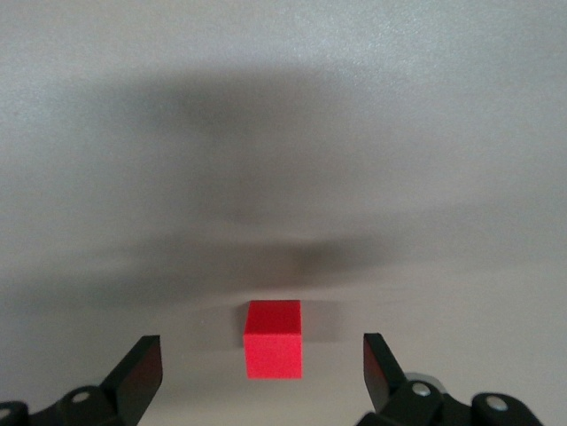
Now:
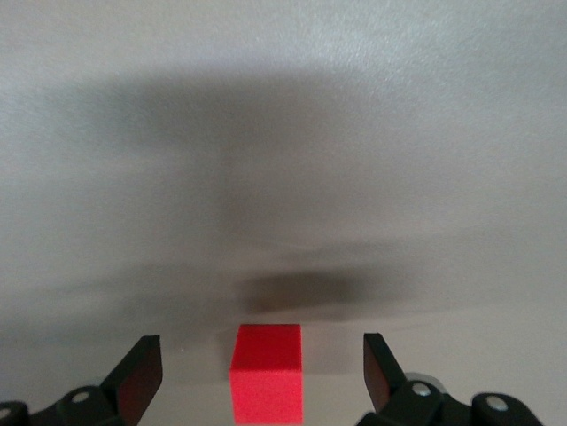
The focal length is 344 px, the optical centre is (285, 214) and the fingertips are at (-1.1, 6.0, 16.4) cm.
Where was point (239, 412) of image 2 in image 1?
[251, 368]
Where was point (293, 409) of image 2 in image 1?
[294, 366]
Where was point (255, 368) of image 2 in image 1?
[263, 332]
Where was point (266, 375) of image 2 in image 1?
[272, 337]
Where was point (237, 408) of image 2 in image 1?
[249, 365]
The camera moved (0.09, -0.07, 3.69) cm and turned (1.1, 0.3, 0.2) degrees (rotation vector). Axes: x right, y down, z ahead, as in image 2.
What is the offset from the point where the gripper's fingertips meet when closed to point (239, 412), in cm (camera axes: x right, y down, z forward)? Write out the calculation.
Match in image 1: (251, 368)
Lens distortion: small
Without the rotation = (251, 368) rotated by (-1.1, -0.3, -0.2) degrees = (249, 376)
Parallax in y = 376 - 412 = -36 px
Pixels from centre = 376 - 214 = 162 px
Depth = (focal length · move down - pixels from centre · move ahead) / parallax = (344 · (-0.07) - 162 · 3.69) / (-36) = (-24.08 - 597.78) / (-36) = -621.86 / (-36) = 17.3 cm
Right of the camera = (x - centre x) · depth / focal length = (239 - 285) · 17.3 / 344 = -2.3 cm
Down from the camera = (y - centre y) · depth / focal length = (412 - 214) · 17.3 / 344 = 10.0 cm
From the fingertips = (right, down, depth) - fingertips = (-2.3, 10.0, 17.3) - (-1.1, 6.0, 16.4) = (-1.2, 4.0, 0.9) cm
Between the fingers? no
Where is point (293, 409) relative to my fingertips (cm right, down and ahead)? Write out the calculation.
Match in image 1: (294, 366)
Lens distortion: small
Without the rotation = (294, 366) rotated by (-1.1, -0.3, -0.2) degrees = (293, 374)
Parallax in y = 374 - 409 = -35 px
Pixels from centre = 374 - 214 = 160 px
Depth = (focal length · move down - pixels from centre · move ahead) / parallax = (344 · (-0.07) - 160 · 3.69) / (-35) = (-24.08 - 590.4) / (-35) = -614.48 / (-35) = 17.6 cm
Right of the camera = (x - centre x) · depth / focal length = (293 - 285) · 17.6 / 344 = 0.4 cm
Down from the camera = (y - centre y) · depth / focal length = (409 - 214) · 17.6 / 344 = 10.0 cm
From the fingertips = (right, down, depth) - fingertips = (0.4, 10.0, 17.6) - (-1.1, 6.0, 16.4) = (1.5, 4.0, 1.2) cm
Between the fingers? no
